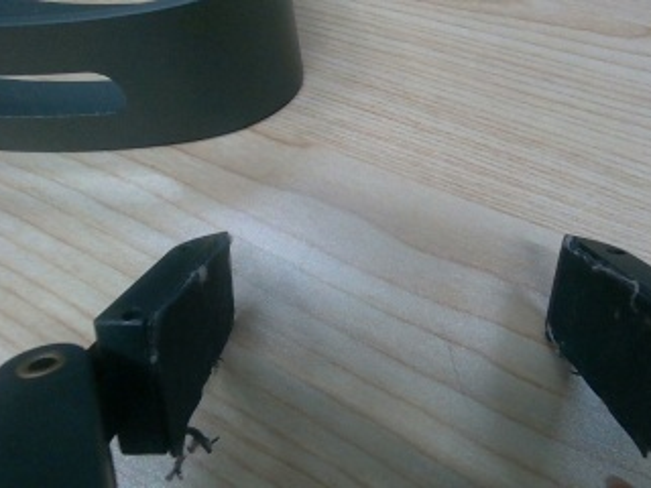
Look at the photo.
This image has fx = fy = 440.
Which has the lower depth value, the spot at (621, 334) or the spot at (562, 362)? The spot at (621, 334).
Which has the lower depth value, the spot at (119, 232) or the spot at (389, 360)? The spot at (389, 360).
Give me the range from the camera to the spot at (243, 299). Approx. 14.9 centimeters.
How far away from the viewer does the spot at (259, 301) sit? Approx. 14.8 centimeters.
Quick one: depth of the spot at (401, 334)? Approx. 13.8 centimeters.
Calculate the distance from the spot at (389, 360) to the spot at (562, 362). Approx. 5.2 centimeters.
